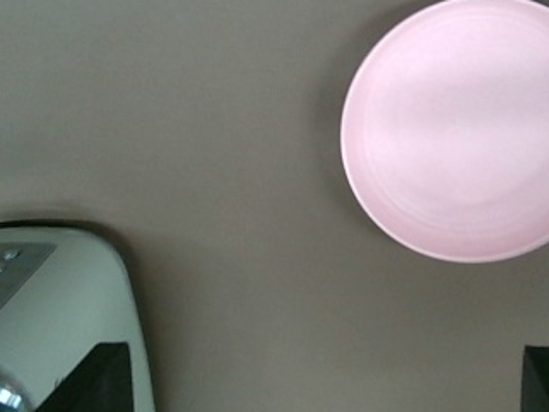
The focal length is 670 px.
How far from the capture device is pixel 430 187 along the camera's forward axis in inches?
19.50

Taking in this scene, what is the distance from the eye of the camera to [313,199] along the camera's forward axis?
20.34 inches

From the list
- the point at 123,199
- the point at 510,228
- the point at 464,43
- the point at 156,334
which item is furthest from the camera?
the point at 156,334

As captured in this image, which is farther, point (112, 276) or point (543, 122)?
point (112, 276)

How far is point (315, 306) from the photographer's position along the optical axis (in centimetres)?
55.5

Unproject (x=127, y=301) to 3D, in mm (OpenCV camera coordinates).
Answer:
(-109, 71, 533)

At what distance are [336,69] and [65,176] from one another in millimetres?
222

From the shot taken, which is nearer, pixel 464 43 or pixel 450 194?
pixel 464 43

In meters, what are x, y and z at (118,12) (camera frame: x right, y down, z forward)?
(-0.109, -0.136, 0.473)

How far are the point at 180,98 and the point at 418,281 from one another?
236mm

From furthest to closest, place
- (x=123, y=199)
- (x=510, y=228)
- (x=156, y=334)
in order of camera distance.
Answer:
(x=156, y=334), (x=123, y=199), (x=510, y=228)

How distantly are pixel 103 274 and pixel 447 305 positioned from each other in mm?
268

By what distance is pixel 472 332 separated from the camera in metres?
0.55

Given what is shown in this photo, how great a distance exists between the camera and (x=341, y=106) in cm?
48.6

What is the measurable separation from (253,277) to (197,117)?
0.14m

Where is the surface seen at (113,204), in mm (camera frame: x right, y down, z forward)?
(-122, -3, 535)

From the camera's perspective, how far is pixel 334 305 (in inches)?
21.75

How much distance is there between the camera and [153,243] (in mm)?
545

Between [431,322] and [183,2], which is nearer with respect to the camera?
[183,2]

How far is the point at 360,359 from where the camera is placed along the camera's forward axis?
57.1cm

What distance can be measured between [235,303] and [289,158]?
134mm

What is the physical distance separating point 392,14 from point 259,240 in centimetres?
20.4

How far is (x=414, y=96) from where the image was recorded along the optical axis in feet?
1.54
